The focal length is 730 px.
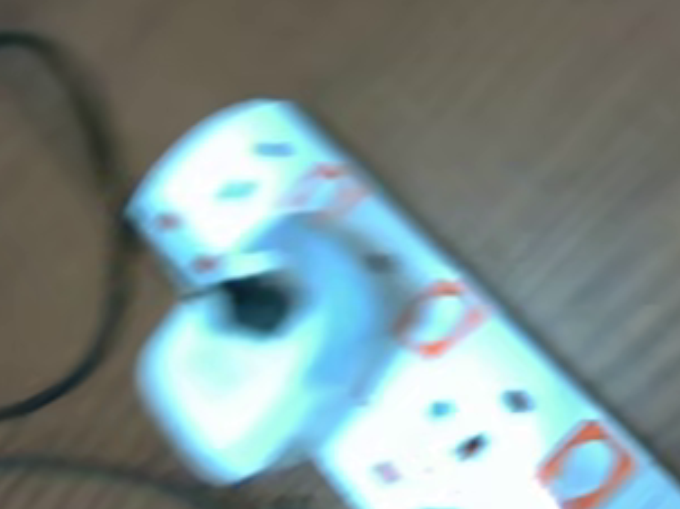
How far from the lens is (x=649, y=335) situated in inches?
7.81

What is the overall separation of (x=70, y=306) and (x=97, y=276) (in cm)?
1.7

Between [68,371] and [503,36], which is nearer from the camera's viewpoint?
[503,36]

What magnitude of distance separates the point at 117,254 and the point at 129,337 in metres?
0.033

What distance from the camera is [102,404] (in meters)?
0.276

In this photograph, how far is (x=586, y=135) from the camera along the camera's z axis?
0.216 meters

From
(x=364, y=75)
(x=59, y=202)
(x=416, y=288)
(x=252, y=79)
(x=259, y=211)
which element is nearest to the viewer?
(x=416, y=288)

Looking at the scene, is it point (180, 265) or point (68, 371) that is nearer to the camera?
point (180, 265)

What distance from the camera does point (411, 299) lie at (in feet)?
0.672

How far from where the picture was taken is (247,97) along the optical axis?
0.893ft

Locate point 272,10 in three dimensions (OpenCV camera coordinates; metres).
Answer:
(-0.025, -0.091, 0.274)

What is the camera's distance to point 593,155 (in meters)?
0.214

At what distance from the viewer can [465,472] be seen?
0.612 ft

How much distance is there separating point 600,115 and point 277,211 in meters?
0.102

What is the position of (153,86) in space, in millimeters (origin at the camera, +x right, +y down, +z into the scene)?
(-73, -66, 293)

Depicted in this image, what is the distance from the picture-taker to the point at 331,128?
0.255 metres

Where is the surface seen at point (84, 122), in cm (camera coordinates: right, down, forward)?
(-10.5, -5.4, 30.5)

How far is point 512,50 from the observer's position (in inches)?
9.10

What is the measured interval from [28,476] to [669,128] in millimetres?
261

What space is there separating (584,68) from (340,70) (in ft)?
0.274

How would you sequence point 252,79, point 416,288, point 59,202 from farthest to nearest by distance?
1. point 59,202
2. point 252,79
3. point 416,288

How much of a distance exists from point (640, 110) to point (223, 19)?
15.9cm

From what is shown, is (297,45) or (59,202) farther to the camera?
(59,202)
